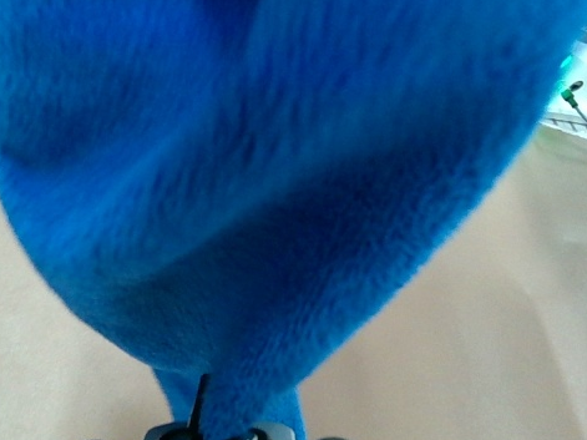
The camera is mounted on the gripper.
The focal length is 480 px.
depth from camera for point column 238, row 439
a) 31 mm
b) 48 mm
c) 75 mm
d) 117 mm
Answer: d)
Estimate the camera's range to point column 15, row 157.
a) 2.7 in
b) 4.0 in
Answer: b)
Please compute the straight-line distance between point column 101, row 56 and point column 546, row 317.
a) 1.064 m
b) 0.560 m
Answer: b)
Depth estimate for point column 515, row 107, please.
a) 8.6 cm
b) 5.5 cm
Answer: a)
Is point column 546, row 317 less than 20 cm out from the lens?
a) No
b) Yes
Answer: a)
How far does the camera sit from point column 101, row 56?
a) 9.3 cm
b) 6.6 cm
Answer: a)
